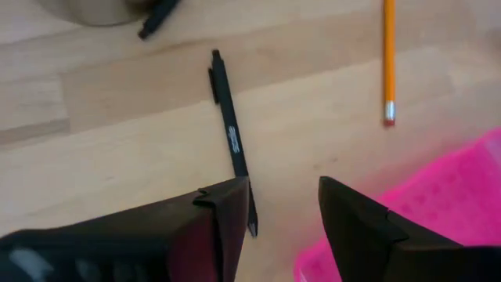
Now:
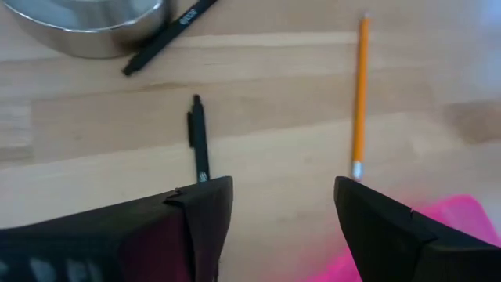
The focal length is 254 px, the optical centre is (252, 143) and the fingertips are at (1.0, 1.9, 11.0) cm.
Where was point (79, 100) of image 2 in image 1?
[102, 69]
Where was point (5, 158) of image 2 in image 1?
[45, 131]
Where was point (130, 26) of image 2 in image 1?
out of view
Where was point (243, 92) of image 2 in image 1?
[262, 41]
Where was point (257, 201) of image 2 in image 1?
[287, 150]
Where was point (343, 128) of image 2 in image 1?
[372, 68]
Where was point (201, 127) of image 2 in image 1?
[224, 82]
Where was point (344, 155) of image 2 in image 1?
[374, 96]
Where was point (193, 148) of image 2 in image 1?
[219, 104]
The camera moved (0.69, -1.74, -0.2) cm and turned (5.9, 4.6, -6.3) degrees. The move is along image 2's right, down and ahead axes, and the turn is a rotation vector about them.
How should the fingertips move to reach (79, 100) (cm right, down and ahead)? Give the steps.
Match in image 1: (102, 69)
Lens distortion: small
With the camera's turn undone = (102, 69) rotated by (-5.9, -4.6, 6.3) degrees = (86, 76)
Shift in y = 76 − 100 = -24 px
Pixels from centre = 76 − 143 = -67 px
Depth = (focal length × move down − pixels from centre × move ahead) ÷ shift = (254 × (-1.74) − (-67) × (-0.2)) ÷ (-24) = (-441.96 − 13.4) ÷ (-24) = -455.36 ÷ (-24) = 19.0 cm
Right of the camera ≈ -13.1 cm
Down from the camera ≈ -3.3 cm
From the fingertips = (right, down, depth) − fingertips = (-13.1, -3.3, 19.0) − (1.0, 1.9, 11.0) = (-14.1, -5.2, 8.0) cm
If I closed now, would that point be between the fingertips? no
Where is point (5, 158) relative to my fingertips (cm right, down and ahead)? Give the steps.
Match in image 1: (45, 131)
Lens distortion: small
With the camera's turn undone = (45, 131) rotated by (-5.9, -4.6, 6.3) degrees = (11, 132)
Shift in y = 132 − 158 = -26 px
Pixels from centre = 132 − 143 = -11 px
Depth = (focal length × move down − pixels from centre × move ahead) ÷ shift = (254 × (-1.74) − (-11) × (-0.2)) ÷ (-26) = (-441.96 − 2.2) ÷ (-26) = -444.16 ÷ (-26) = 17.1 cm
Right of the camera ≈ -16.9 cm
Down from the camera ≈ 1.0 cm
From the fingertips = (right, down, depth) − fingertips = (-16.9, 1.0, 17.1) − (1.0, 1.9, 11.0) = (-17.9, -0.9, 6.1) cm
If I closed now, would that point be between the fingertips? no
